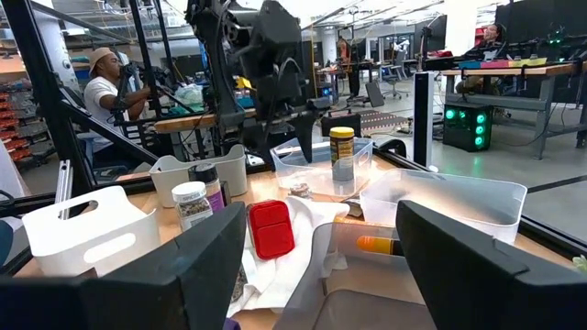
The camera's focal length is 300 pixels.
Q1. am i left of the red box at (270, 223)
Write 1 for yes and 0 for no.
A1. 0

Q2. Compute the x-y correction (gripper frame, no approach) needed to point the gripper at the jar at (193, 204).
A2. left: 15 centimeters / down: 13 centimeters

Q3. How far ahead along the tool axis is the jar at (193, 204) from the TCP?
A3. 26 centimeters

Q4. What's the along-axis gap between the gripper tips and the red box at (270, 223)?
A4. 22 centimeters

